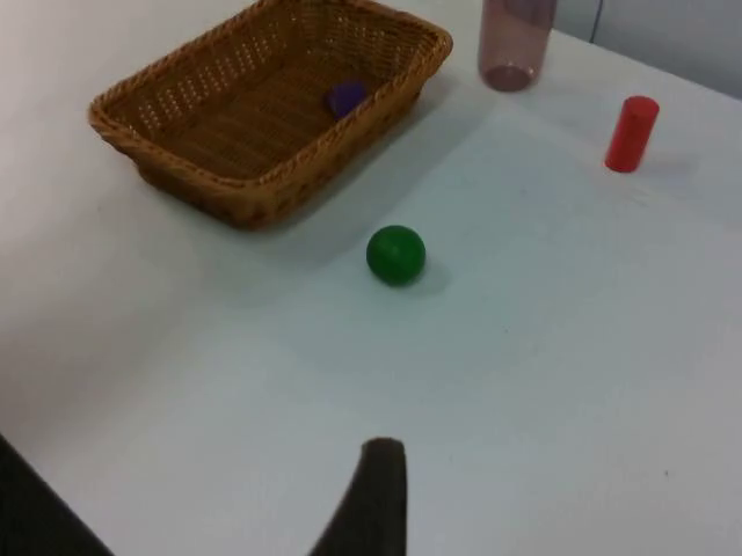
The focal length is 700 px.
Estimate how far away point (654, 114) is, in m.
0.58
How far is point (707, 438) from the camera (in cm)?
45.2
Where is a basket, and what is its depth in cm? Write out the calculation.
Pixel: (225, 124)
Edges: (149, 181), (421, 20)
Size in the image = √((421 − 149)² + (181 − 20)²) = 316 px
Physical size ≈ 29.4 cm
Distance from the camera = focal length × physical size / size in the image = 700 × 29.4 / 316 = 65.1 cm
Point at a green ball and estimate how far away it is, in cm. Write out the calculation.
Pixel: (395, 251)
Edges: (395, 226), (395, 285)
Size in the image = 285 − 226 = 59 px
Physical size ≈ 4.4 cm
Distance from the camera = focal length × physical size / size in the image = 700 × 4.4 / 59 = 52.2 cm
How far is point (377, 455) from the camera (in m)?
0.11
